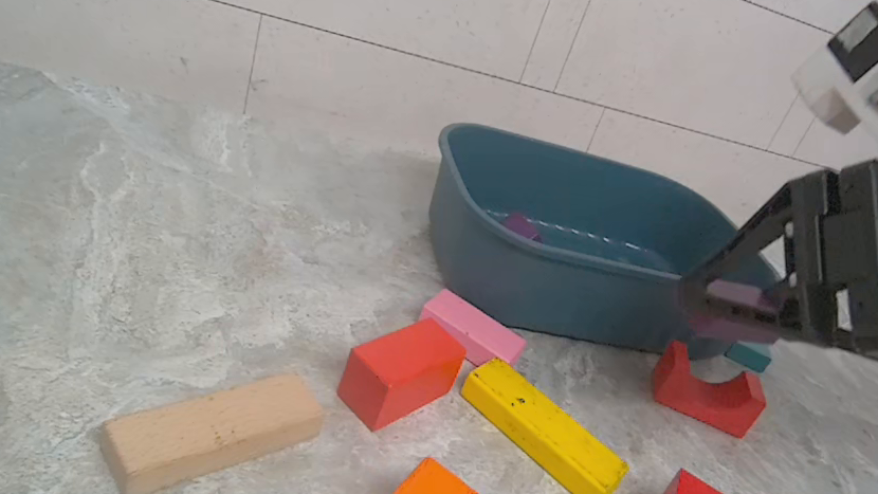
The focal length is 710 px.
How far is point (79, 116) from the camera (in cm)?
50.6
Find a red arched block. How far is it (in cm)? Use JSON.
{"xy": [706, 388], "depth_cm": 47.6}
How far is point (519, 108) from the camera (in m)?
0.723
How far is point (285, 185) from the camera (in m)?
0.525
